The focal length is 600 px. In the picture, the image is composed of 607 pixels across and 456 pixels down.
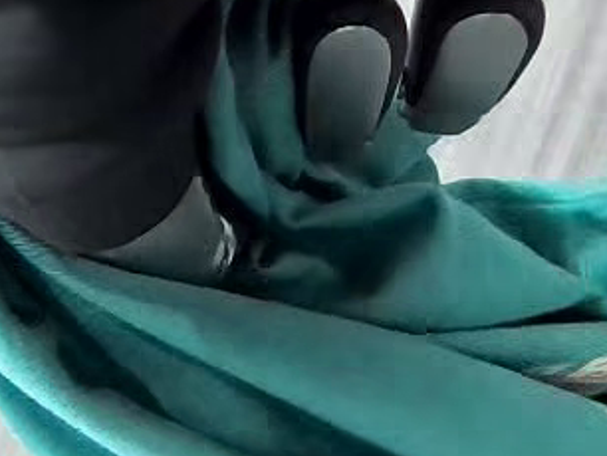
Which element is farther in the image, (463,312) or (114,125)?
(463,312)

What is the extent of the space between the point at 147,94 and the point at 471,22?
64 mm

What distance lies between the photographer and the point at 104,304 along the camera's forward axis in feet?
0.25

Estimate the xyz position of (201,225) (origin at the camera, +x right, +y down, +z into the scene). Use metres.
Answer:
(-0.014, 0.000, 0.079)

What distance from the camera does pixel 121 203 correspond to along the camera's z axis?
2.57 inches

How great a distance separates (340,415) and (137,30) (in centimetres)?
6.0

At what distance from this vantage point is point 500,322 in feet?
0.36

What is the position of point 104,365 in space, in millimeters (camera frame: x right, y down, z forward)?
(-26, 18, 77)

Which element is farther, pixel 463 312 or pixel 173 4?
pixel 463 312

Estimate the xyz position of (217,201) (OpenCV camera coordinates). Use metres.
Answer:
(-0.013, -0.004, 0.086)

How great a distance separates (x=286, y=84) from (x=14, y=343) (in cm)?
6.0

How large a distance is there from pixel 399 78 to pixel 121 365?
70 millimetres

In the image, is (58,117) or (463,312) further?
(463,312)

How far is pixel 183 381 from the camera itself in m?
0.08

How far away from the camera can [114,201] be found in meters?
0.06

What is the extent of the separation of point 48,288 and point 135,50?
36 mm

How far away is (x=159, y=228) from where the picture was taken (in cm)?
7.3

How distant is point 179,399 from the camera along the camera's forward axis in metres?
0.08

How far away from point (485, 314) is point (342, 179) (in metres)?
0.04

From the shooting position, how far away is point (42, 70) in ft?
0.16

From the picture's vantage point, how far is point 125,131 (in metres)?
0.06
